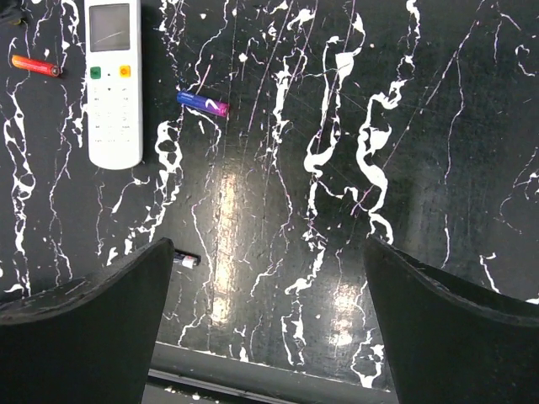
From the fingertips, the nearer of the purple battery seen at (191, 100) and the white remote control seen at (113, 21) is the purple battery.
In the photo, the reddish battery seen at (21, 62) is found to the left of the gripper.
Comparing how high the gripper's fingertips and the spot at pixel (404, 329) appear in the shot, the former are higher.
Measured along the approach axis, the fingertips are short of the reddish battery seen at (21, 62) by 20.8 centimetres.
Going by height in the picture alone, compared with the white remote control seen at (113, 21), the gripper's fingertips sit lower.
